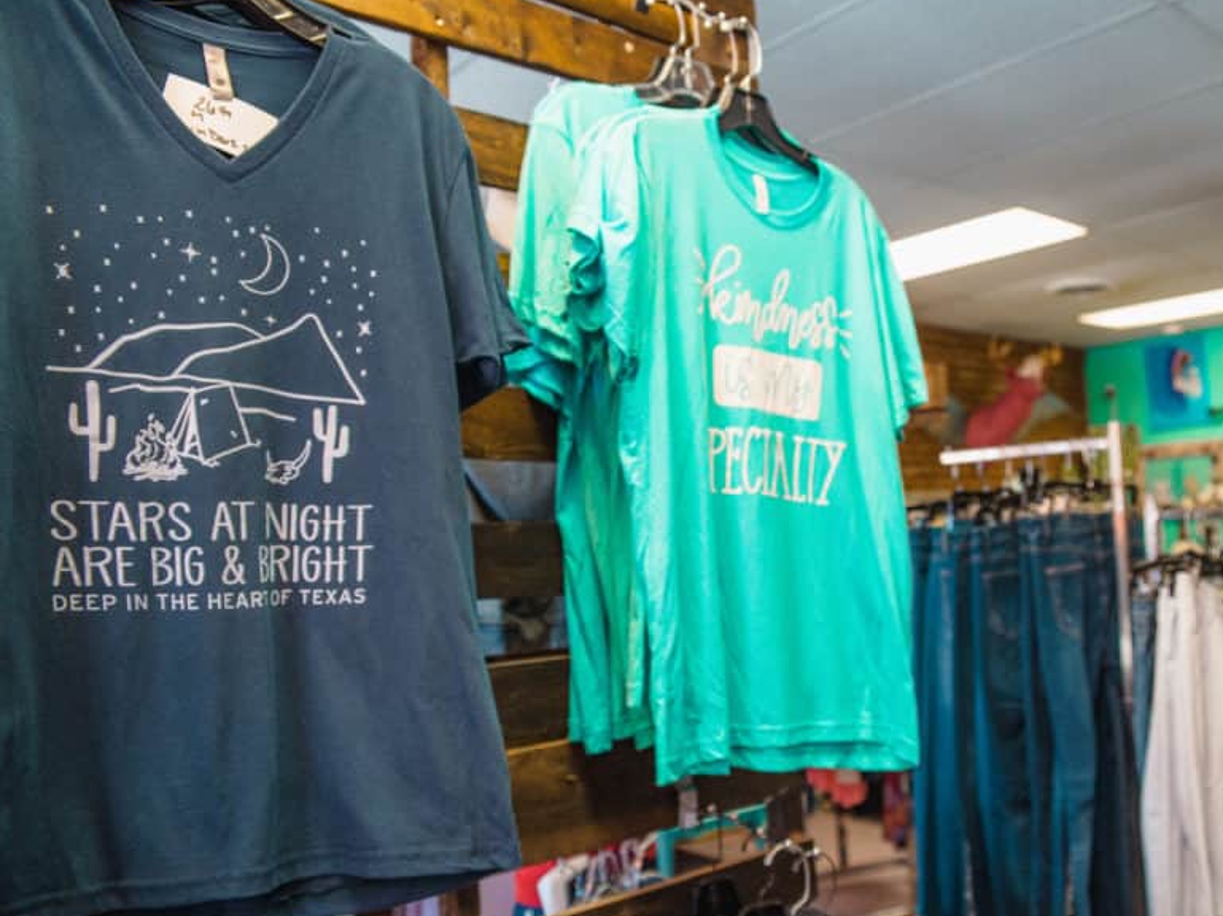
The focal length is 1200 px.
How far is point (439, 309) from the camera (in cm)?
107.0
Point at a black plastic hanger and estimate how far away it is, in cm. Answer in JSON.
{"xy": [756, 108], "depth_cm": 140.8}
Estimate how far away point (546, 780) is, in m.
1.276
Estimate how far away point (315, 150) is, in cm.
102.2
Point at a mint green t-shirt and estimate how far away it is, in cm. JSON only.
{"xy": [756, 447], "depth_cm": 129.9}
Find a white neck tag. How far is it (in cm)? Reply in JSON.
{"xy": [218, 116], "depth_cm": 100.6}
